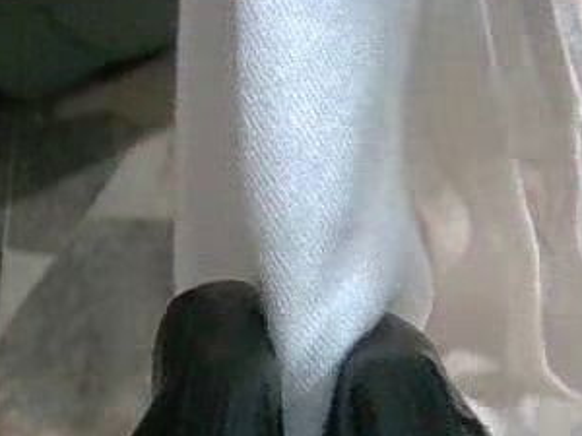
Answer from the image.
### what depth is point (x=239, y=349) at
0.071 metres

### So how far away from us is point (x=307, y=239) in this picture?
0.076 metres

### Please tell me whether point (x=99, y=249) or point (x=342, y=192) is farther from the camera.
Point (x=99, y=249)

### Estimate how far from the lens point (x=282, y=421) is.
0.069 metres

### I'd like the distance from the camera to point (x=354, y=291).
0.079 metres

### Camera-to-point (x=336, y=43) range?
0.081 metres

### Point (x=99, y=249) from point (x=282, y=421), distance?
0.986 metres

